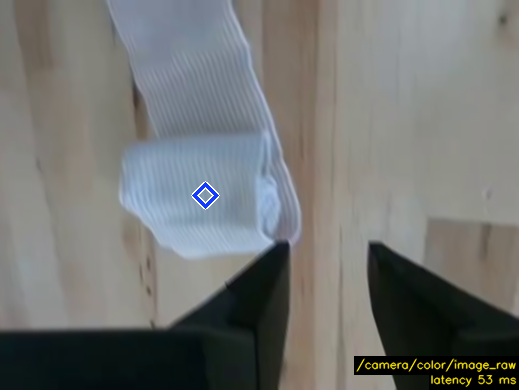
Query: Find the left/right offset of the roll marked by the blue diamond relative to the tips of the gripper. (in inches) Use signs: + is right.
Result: -2.2
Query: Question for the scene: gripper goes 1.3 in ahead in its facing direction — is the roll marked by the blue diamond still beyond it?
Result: Yep.
